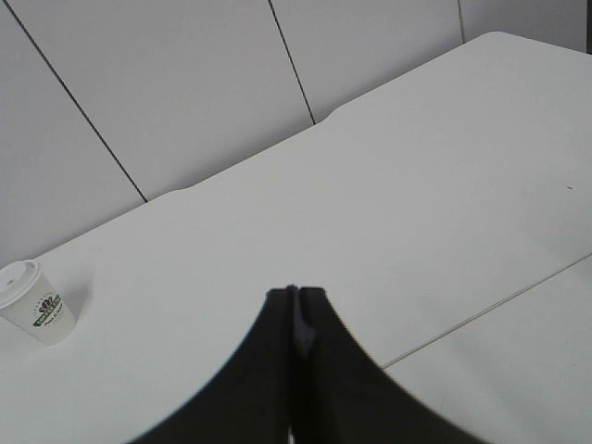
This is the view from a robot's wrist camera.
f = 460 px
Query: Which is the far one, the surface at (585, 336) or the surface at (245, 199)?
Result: The surface at (245, 199)
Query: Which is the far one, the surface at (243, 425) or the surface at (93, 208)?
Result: The surface at (93, 208)
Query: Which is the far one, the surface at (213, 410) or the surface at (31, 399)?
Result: The surface at (31, 399)
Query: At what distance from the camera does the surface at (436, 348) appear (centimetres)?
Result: About 49 centimetres
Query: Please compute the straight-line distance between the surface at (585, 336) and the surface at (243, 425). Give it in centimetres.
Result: About 49 centimetres
